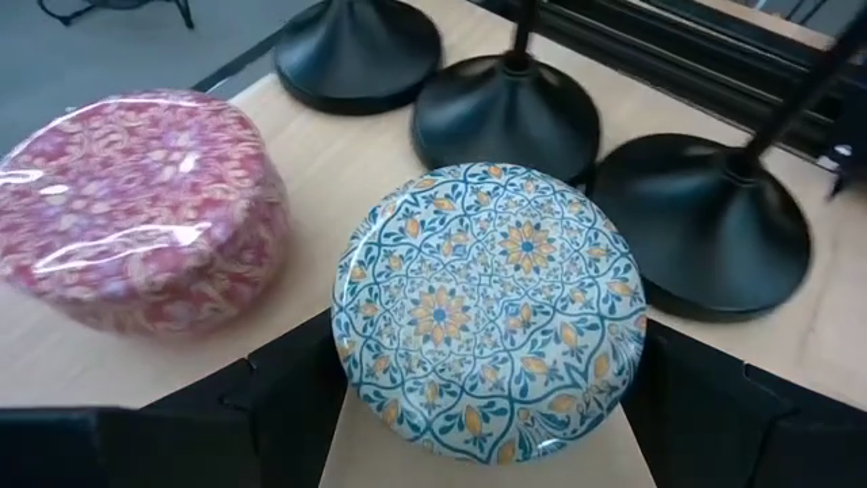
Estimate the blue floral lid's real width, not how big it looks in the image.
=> Approx. 6.2 cm
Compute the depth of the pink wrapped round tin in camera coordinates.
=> Approx. 9.8 cm
